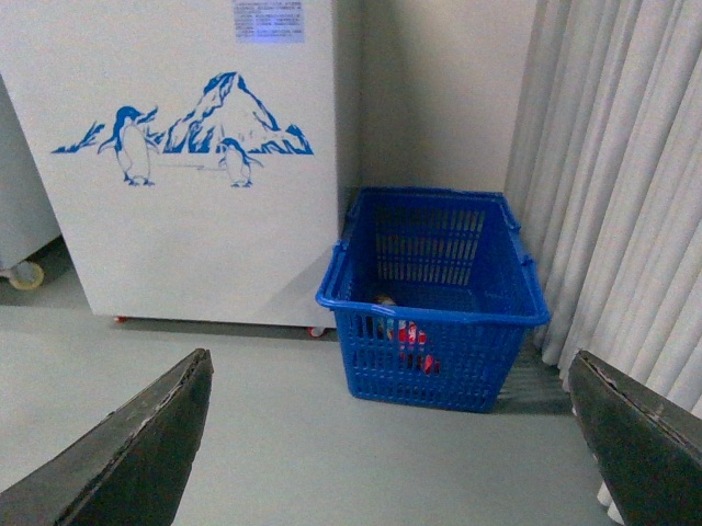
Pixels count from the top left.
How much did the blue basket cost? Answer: Can't tell from the photo.
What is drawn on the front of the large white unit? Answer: It has a blue drawing of penguins in front of icy mountains.
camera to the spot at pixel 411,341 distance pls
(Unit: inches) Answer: It's about 28.0 inches away.
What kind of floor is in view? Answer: A plain, smooth grey floor.
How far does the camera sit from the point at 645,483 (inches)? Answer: About 3.1 inches from the camera.
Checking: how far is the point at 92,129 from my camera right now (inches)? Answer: 26.6 inches from the camera.
